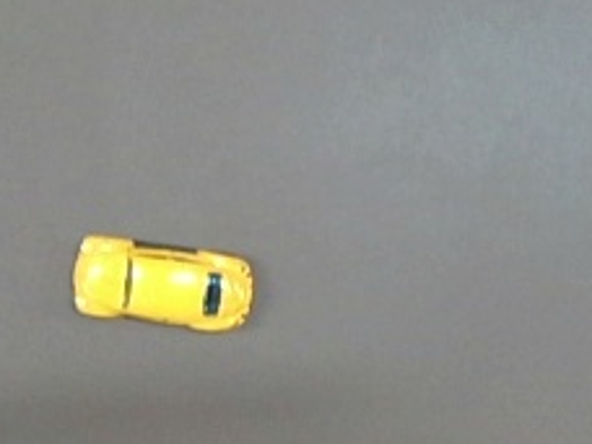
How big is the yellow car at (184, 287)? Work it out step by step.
Actual span ≈ 10.5 cm
Edges: (73, 273), (256, 296)
Span in pixels = √((256 - 73)² + (296 - 273)²) = 184 px
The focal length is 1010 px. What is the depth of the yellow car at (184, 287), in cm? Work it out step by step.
Depth = focal length · actual span / span in pixels = 1010 · 10.5 / 184 = 57.6 cm
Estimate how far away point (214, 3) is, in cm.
58.4
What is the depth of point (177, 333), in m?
0.614
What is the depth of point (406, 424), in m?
0.617
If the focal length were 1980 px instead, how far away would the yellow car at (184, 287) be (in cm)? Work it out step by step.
Depth = focal length · actual span / span in pixels = 1980 · 10.5 / 184 = 113.0 cm
